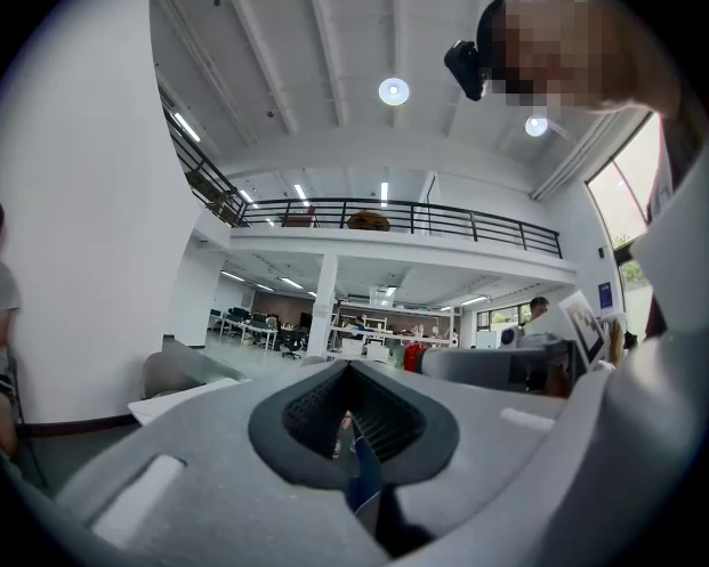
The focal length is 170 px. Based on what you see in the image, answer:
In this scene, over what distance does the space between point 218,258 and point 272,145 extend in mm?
4018

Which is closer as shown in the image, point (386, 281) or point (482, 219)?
point (482, 219)

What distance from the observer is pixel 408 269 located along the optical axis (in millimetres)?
3693

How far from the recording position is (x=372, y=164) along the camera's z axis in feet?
12.778

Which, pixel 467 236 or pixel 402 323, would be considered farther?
pixel 402 323

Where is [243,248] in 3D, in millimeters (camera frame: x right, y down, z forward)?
(-2390, -759, 3286)

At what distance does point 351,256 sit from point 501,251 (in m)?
2.889

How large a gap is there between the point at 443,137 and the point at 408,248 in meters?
4.103

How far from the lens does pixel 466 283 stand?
4.358 metres

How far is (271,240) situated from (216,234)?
1260 millimetres

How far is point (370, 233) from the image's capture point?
293.3 centimetres

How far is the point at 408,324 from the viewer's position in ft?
25.629

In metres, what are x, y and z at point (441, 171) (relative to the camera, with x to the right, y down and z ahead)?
(2.243, -2.859, 3.681)

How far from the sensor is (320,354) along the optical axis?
8.555ft

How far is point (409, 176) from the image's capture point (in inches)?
213.11

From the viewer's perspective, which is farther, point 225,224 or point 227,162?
point 227,162

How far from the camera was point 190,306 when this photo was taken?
11.870ft

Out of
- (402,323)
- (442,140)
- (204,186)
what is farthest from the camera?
(402,323)

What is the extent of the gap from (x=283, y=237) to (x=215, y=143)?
18.037ft

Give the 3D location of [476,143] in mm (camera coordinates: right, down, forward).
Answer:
(3621, -4096, 3564)

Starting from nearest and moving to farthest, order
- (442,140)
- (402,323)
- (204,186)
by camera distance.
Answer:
(204,186)
(442,140)
(402,323)

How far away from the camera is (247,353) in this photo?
16.334 feet

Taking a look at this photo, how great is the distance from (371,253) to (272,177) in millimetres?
6189
